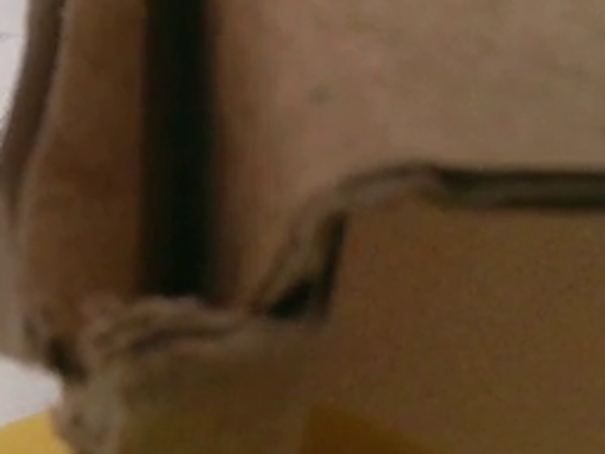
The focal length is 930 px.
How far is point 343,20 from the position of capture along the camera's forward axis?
44 mm

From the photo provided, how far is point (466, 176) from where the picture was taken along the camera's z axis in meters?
0.040

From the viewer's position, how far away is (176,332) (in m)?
0.042

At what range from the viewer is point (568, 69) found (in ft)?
0.142

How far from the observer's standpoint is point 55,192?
48mm

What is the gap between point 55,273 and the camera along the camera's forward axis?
46 millimetres

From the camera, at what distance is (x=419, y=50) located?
1.70 inches

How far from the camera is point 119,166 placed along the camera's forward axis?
53 millimetres

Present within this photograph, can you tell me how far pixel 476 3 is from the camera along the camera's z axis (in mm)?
46
